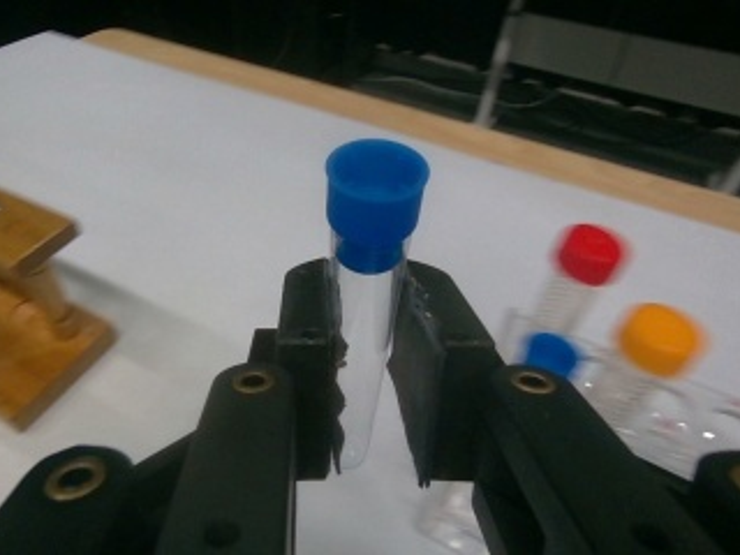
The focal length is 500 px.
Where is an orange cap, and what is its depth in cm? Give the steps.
Location: (657, 338)
Endpoints: (639, 369), (677, 313)
Span in pixels = sqrt((677 - 639)^2 + (369 - 313)^2) = 68 px
True span: about 2.1 cm
Distance = focal length * true span / span in pixels = 500 * 2.1 / 68 = 15.4 cm
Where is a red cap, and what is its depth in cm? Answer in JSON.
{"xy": [586, 253], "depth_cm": 16.2}
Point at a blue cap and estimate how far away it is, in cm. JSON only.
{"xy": [549, 352], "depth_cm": 14.4}
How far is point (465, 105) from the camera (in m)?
1.888
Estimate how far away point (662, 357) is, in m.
0.143
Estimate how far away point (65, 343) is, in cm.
26.2
